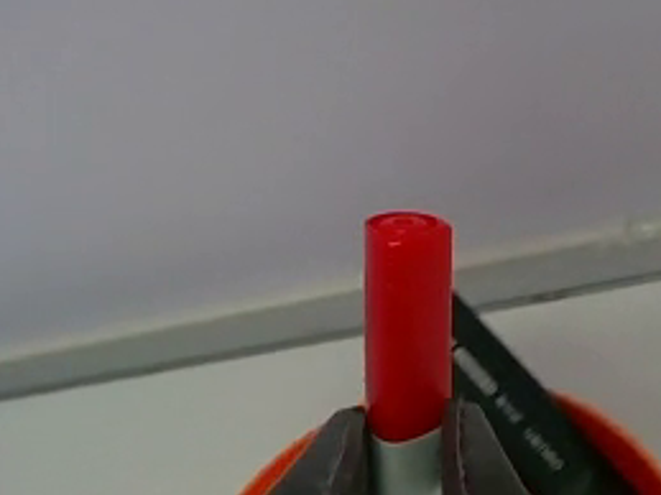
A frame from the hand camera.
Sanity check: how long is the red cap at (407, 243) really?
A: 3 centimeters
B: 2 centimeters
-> A
